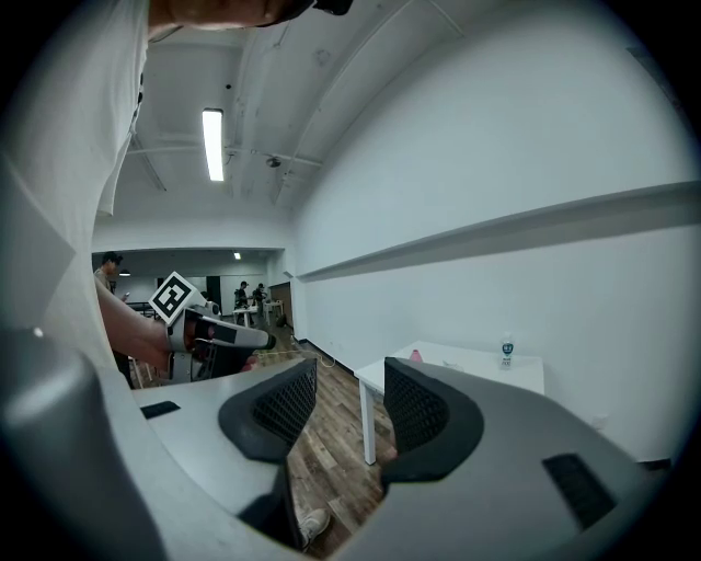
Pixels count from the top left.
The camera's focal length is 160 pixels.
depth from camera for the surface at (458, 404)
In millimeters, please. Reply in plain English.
The distance between the lens and the surface at (458, 404) is 51 millimeters.
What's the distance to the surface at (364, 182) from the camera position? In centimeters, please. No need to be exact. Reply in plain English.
The surface at (364, 182) is at a depth of 150 centimeters.
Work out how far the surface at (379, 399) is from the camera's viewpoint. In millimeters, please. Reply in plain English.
The surface at (379, 399) has a depth from the camera of 1493 millimeters.
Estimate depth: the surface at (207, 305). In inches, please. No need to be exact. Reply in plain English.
Looking through the camera, the surface at (207, 305) is about 9 inches away.
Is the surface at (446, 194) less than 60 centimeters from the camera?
no
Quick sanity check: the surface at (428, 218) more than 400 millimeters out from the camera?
yes
